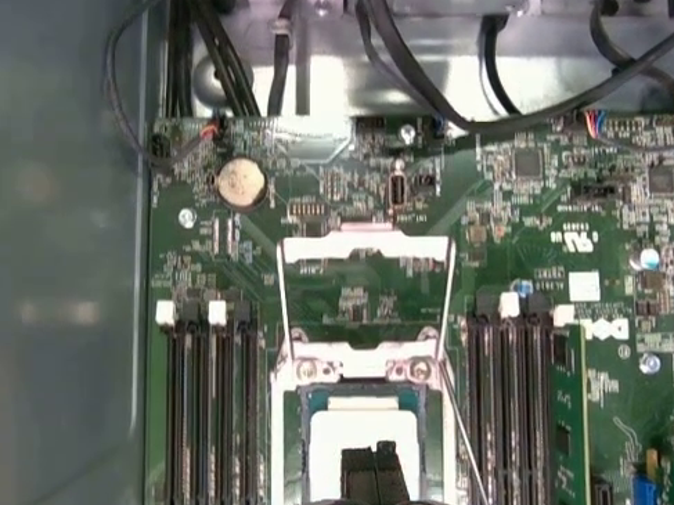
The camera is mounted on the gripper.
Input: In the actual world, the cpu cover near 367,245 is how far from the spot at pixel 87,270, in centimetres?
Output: I'd say 10.8 cm.
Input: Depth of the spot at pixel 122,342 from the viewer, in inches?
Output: 8.4 in or so.
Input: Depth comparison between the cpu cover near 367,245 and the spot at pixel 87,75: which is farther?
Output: The cpu cover near 367,245.
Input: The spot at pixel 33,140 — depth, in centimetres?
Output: Roughly 15.3 cm.
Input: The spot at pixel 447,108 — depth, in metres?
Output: Roughly 0.207 m from the viewpoint.
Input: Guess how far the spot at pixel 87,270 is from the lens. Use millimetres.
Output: Depth: 185 mm.
